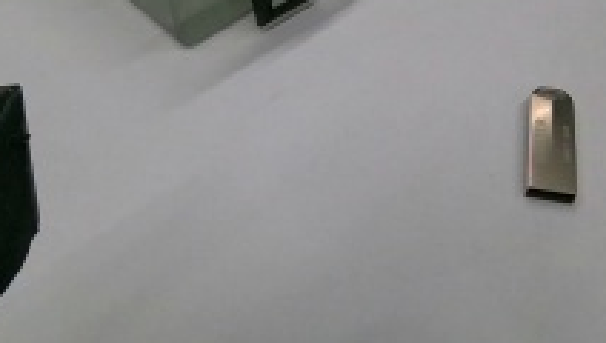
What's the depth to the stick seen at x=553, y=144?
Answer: 17.1 cm
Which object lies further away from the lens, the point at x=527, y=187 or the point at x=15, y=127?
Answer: the point at x=527, y=187
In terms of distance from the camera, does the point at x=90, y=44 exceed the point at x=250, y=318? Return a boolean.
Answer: true
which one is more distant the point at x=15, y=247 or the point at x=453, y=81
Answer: the point at x=453, y=81
